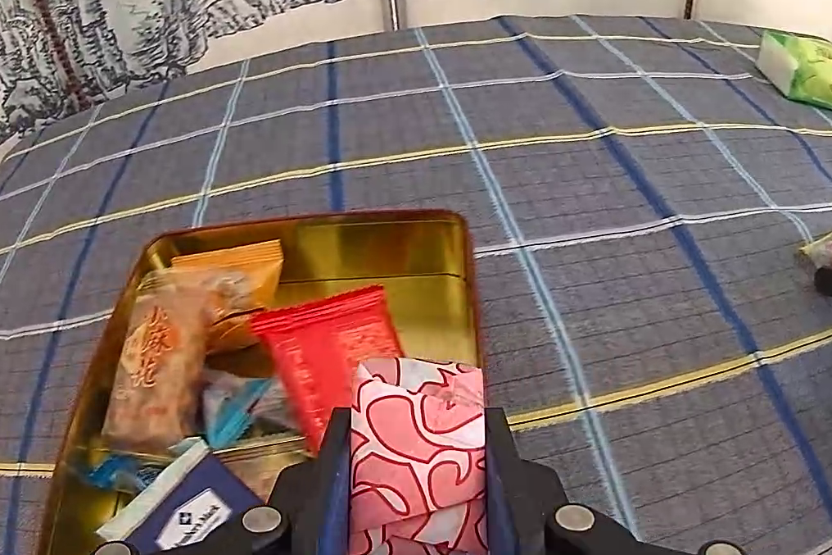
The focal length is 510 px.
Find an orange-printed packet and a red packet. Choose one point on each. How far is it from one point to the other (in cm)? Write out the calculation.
Orange-printed packet: pixel (161, 370), depth ≈ 19.9 cm
Red packet: pixel (333, 353), depth ≈ 20.2 cm
Difference in the image plane ≈ 7.8 cm
Depth difference = 20.2 − 19.9 = 0.3 cm
Total distance = √(difference in the image plane² + depth difference²) = √(7.8² + 0.3²) = 7.8 cm
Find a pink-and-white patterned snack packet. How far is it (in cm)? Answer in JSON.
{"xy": [419, 460], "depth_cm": 9.9}
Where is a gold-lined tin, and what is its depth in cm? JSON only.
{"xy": [464, 263], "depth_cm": 22.8}
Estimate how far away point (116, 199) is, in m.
0.373
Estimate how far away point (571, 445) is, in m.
0.212
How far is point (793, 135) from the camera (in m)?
0.369
